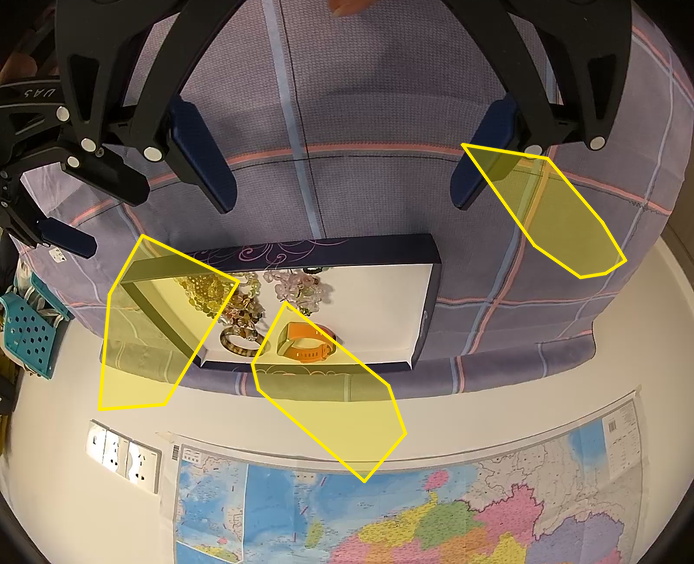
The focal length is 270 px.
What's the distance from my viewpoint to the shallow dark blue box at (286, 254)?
Maybe 19.1 cm.

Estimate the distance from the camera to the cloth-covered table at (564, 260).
About 19.6 cm.

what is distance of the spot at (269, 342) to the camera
Its depth is about 31.6 cm.

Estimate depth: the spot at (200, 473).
30.0 cm, roughly.

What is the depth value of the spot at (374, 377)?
The spot at (374, 377) sits about 36.8 cm away.

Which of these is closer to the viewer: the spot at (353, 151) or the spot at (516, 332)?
Pretty sure it's the spot at (353, 151).

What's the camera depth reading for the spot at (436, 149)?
Looks like 14.2 cm.

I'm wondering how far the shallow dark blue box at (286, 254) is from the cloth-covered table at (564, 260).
roughly 25.8 cm

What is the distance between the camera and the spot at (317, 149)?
Estimated at 14.7 cm.

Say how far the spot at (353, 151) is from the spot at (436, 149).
Straight line: 5.1 cm.

